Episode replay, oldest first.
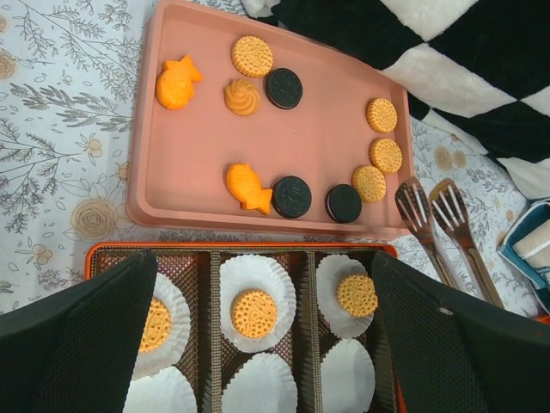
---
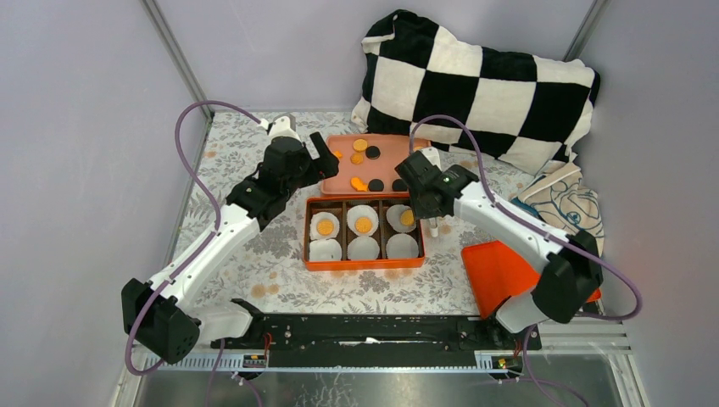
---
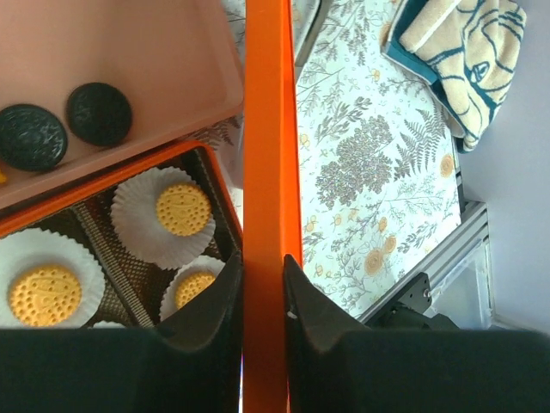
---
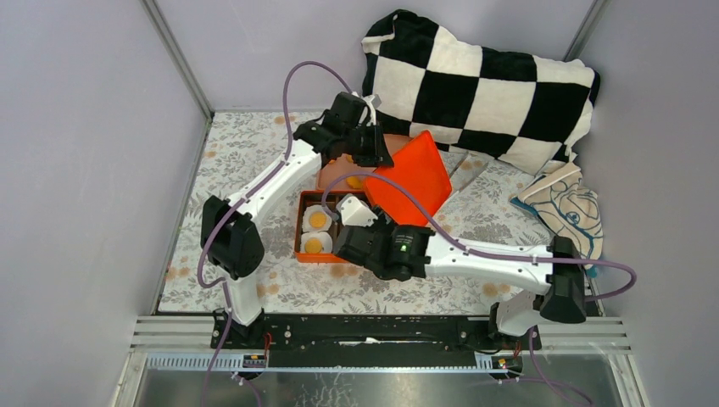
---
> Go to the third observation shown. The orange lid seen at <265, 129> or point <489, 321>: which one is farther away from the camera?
point <489, 321>
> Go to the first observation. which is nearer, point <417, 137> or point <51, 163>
point <51, 163>
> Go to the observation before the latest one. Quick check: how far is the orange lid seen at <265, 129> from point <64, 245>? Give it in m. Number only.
0.218
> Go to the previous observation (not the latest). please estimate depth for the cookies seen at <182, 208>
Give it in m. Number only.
0.324
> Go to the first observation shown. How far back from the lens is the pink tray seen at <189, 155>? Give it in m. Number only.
0.372
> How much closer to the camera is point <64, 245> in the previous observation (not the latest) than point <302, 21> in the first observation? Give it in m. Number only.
0.142
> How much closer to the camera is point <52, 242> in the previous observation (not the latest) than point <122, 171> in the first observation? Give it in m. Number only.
0.082
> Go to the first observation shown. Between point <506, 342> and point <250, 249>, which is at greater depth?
point <250, 249>
